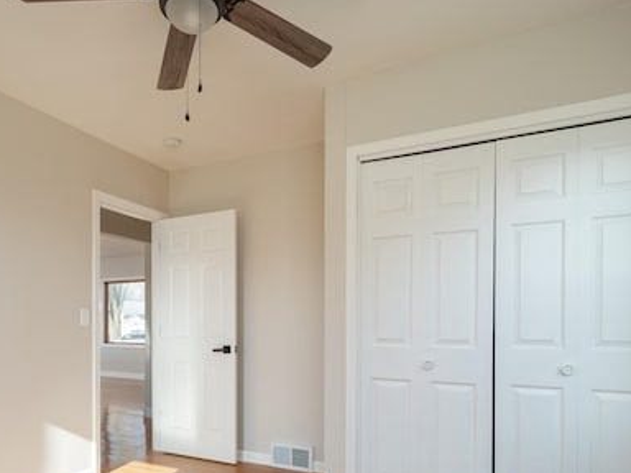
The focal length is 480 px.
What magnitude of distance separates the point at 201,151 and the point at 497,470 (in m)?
3.08

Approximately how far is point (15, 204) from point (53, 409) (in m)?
1.38

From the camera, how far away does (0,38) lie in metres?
2.27

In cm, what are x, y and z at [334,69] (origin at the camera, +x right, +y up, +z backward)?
(9, 95, -288)

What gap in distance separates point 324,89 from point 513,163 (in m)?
1.17

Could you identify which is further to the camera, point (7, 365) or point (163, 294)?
point (163, 294)

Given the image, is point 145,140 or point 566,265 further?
point 145,140

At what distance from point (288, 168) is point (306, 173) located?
173mm

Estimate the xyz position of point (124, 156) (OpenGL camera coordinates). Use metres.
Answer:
(-1.60, 0.66, -3.85)

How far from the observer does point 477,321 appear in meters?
2.67

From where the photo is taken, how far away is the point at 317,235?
3.90m

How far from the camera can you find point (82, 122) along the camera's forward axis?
129 inches

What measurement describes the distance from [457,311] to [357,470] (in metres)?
1.08

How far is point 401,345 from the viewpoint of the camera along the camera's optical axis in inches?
110

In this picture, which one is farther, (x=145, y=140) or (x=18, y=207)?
(x=145, y=140)

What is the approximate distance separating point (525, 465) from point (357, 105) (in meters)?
2.13

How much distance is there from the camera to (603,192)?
2.53 meters

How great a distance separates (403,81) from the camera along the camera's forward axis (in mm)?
2902

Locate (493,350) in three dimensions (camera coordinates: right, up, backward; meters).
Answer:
(0.90, -0.60, -2.63)

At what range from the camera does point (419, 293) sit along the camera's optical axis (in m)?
2.77

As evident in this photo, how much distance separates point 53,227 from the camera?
3085mm
